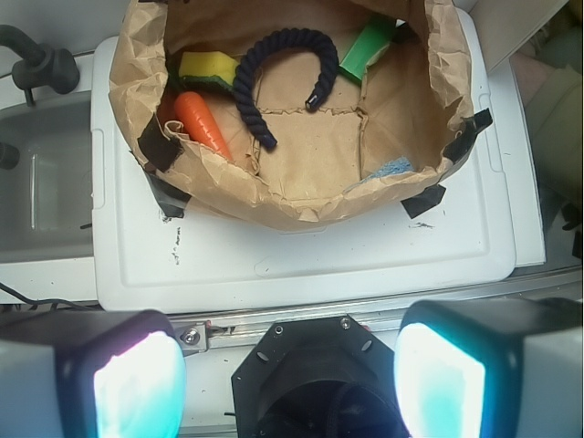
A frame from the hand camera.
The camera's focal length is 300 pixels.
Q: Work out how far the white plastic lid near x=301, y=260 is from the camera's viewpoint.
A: 28.6 cm
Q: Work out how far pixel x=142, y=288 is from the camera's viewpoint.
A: 28.8 cm
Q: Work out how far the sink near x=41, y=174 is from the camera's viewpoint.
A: 31.1 cm
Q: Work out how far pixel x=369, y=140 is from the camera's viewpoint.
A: 28.9 cm
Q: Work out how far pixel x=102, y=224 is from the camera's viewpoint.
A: 29.4 cm
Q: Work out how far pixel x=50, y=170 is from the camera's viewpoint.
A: 31.1 cm
